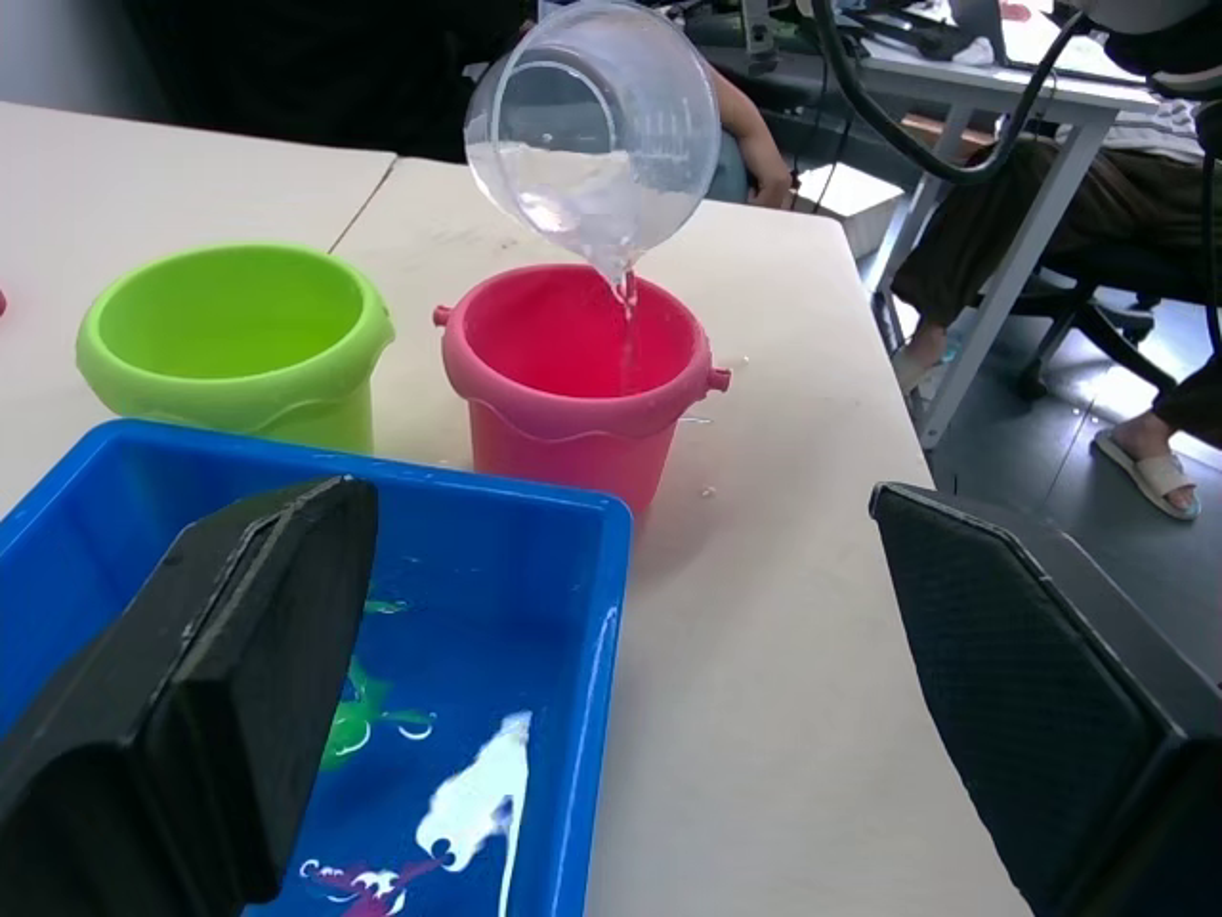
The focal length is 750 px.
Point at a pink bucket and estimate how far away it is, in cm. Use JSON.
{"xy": [566, 411], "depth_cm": 28.8}
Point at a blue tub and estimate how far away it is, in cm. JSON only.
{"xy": [478, 692], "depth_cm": 27.2}
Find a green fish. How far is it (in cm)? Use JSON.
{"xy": [354, 717], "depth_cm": 25.9}
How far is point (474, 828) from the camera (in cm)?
23.4
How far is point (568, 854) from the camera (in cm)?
17.6
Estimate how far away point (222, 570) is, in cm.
6.7
